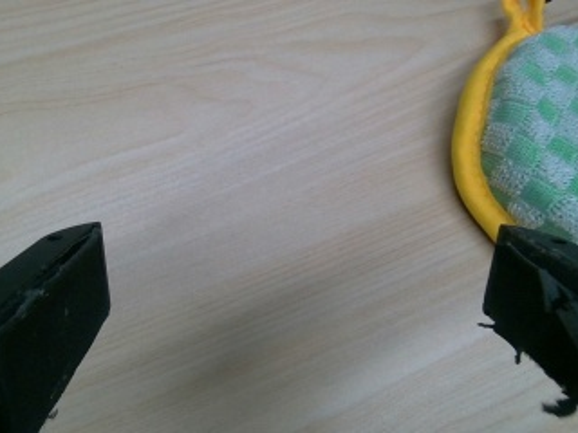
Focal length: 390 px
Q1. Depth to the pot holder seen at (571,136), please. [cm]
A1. around 15.6 cm

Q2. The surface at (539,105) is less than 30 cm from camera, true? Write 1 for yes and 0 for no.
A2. 1

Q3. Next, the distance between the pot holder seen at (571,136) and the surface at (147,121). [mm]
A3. around 168 mm

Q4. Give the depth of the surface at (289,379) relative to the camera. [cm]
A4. around 13.8 cm

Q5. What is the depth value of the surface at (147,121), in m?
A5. around 0.163 m

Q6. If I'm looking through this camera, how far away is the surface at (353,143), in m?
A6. around 0.175 m

